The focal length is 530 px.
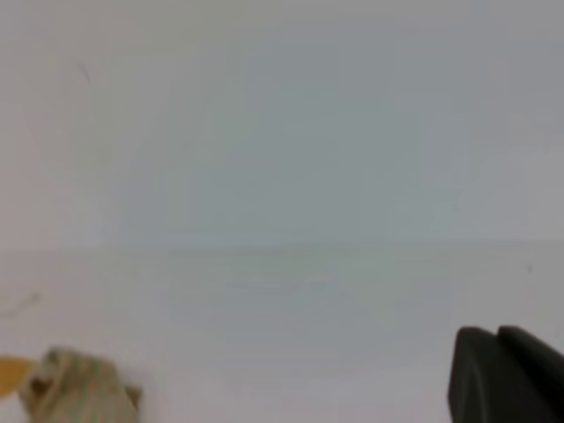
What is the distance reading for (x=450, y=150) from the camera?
59.8 centimetres

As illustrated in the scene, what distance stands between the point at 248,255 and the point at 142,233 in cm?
13.0

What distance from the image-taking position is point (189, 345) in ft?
1.582

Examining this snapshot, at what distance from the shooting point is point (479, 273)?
0.563 meters

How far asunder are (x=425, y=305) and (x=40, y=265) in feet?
1.353

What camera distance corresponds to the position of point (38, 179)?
2.026 ft

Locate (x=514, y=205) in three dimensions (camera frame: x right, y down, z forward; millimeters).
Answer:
(276, -24, 618)

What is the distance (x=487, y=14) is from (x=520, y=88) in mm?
86

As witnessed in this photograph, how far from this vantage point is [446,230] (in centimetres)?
63.1

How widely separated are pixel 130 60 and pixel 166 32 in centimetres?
4.8

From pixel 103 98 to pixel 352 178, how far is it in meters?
0.287

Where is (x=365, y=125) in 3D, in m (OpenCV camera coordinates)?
(0.102, -0.111, 0.588)

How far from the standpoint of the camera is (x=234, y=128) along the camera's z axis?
0.591m

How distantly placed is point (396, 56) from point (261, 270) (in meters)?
0.266

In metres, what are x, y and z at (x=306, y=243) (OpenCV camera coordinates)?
(0.040, 0.020, 0.633)

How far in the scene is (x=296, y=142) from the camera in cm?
59.6

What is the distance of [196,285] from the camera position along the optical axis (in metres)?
0.569

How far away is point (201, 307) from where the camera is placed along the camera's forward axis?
532 millimetres
